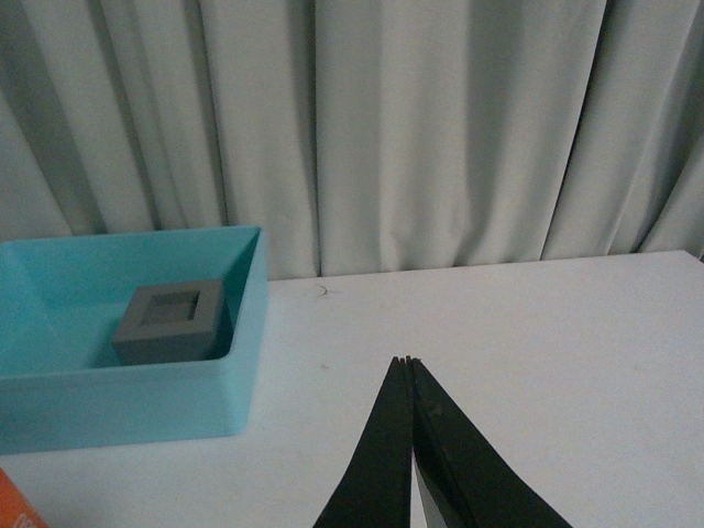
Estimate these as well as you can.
Which of these two is further from the camera: the point at column 570, row 156, the point at column 207, row 297?
[a] the point at column 207, row 297 [b] the point at column 570, row 156
=> [b] the point at column 570, row 156
Measure the straight-line distance from the point at column 254, row 97 to the point at column 570, row 156.
[a] 0.392 m [b] 0.835 m [c] 1.781 m
=> [a] 0.392 m
State how much farther from the camera the point at column 281, row 298 is than the point at column 211, row 499.
[a] 0.151 m [b] 0.228 m
=> [b] 0.228 m
Please determine how far apart the point at column 37, row 35 and the point at column 207, row 297 are.
[a] 0.298 m [b] 0.595 m [c] 0.840 m [d] 0.421 m
=> [a] 0.298 m
Is it the point at column 254, row 97 or the point at column 647, row 230 that's closer to the camera?
[a] the point at column 254, row 97 [b] the point at column 647, row 230
=> [a] the point at column 254, row 97
How far from the camera would you say the point at column 37, row 35 is?
[a] 0.817 m [b] 0.418 m [c] 1.599 m
=> [b] 0.418 m
Q: distance between the point at column 647, row 230 and the point at column 281, row 298?
[a] 0.537 m [b] 0.259 m [c] 0.125 m [d] 1.113 m
=> [a] 0.537 m
